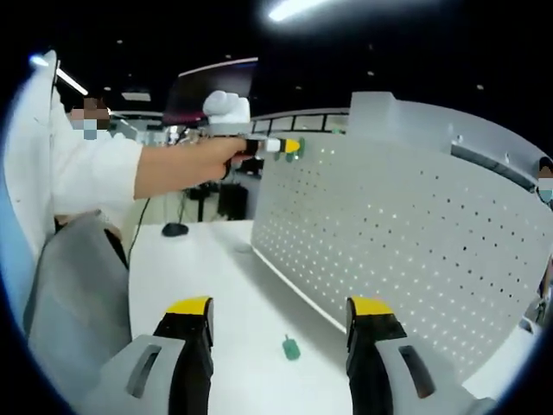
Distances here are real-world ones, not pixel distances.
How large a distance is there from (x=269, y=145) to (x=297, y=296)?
33.7 cm

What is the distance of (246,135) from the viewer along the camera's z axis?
0.897ft

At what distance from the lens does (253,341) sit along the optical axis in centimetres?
26.0

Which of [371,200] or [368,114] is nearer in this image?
[371,200]

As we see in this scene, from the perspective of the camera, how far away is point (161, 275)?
35.2 centimetres

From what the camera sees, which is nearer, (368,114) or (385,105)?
(385,105)

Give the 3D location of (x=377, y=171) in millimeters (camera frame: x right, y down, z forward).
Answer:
(160, -69, 266)

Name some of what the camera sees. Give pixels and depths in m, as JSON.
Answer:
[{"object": "white table", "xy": [199, 260], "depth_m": 0.455}]

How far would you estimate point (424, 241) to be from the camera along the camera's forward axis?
0.669 feet

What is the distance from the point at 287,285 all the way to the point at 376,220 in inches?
10.96

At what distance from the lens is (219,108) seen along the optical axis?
0.229 metres

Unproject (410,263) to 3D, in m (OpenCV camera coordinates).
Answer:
(0.199, 0.075, 0.220)

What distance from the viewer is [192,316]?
0.076 m

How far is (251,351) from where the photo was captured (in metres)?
0.239

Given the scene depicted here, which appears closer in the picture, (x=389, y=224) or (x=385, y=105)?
(x=389, y=224)

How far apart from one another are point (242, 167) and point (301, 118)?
7.989 feet

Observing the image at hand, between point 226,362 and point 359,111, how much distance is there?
320.1 centimetres

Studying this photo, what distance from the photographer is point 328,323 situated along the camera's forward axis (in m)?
0.329
